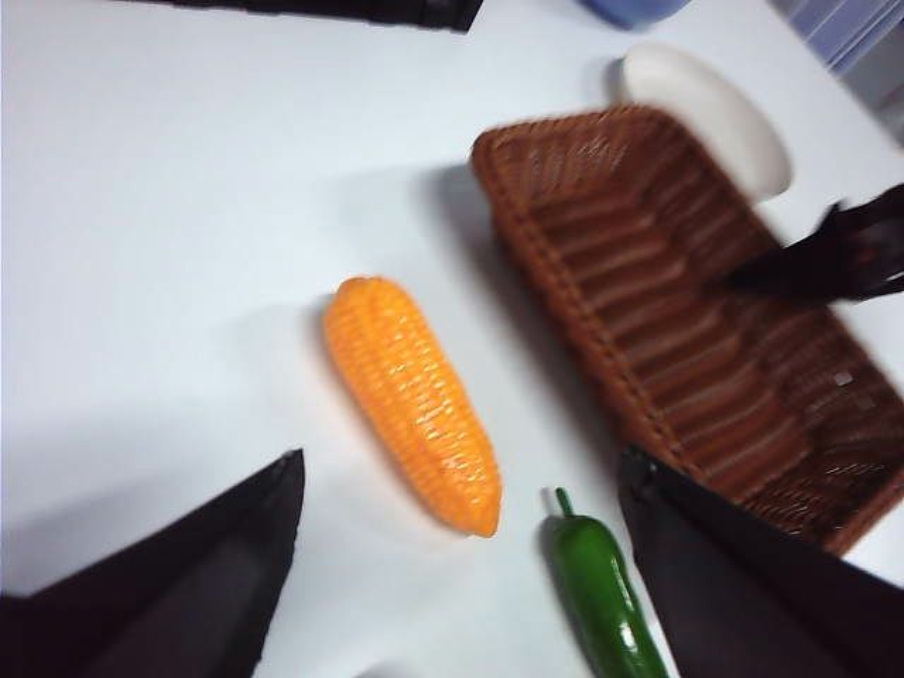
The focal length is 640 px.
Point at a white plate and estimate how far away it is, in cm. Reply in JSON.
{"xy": [706, 112], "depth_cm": 66.4}
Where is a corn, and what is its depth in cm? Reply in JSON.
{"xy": [411, 396], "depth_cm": 28.6}
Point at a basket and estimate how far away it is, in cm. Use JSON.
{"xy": [665, 325], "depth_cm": 43.6}
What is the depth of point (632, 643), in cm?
28.4
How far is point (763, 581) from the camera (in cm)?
8.2
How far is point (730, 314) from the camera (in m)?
0.446
